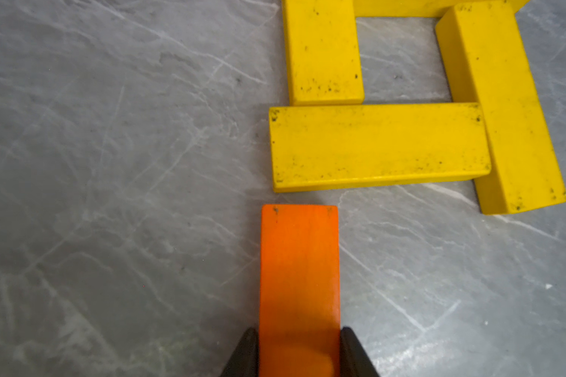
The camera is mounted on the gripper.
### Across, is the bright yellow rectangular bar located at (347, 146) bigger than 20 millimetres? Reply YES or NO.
YES.

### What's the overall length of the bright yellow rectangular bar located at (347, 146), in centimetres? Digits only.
9.0

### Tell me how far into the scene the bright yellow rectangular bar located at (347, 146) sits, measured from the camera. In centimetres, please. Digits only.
9.9

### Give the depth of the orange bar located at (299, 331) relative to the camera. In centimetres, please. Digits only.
8.9

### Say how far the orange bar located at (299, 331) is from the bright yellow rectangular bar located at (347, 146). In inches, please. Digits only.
2.6

